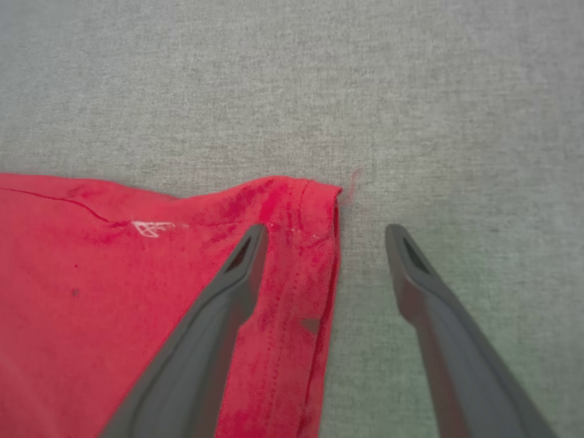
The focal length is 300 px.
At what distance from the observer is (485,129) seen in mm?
114

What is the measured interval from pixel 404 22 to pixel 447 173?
0.258ft

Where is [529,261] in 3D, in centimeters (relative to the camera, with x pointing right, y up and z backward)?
(8.8, -1.6, -10.2)

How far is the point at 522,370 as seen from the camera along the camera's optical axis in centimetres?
9.7

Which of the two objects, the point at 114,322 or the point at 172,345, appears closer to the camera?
the point at 172,345

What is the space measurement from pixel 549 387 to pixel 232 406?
116 mm

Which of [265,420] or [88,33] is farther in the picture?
[88,33]

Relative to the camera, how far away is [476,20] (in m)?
0.126

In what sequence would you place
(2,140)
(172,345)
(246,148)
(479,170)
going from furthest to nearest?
(2,140), (246,148), (479,170), (172,345)

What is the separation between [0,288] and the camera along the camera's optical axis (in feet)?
0.507

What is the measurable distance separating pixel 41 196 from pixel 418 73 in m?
0.190

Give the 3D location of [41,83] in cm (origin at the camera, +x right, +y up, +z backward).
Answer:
(-15.0, 8.2, -18.8)

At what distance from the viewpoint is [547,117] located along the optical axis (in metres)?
0.109

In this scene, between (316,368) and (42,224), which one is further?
(42,224)

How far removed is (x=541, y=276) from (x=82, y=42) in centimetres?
26.9

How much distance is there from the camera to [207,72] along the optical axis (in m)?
0.156

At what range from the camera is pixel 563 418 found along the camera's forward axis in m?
0.092

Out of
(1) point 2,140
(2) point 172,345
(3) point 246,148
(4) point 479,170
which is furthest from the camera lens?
(1) point 2,140

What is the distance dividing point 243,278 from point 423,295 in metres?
0.049

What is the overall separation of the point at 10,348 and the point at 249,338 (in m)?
0.119

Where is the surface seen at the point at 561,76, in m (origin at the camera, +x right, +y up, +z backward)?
(0.113, 0.060, -0.111)

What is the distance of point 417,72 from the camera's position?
12.7cm

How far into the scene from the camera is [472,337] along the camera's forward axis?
0.210 ft
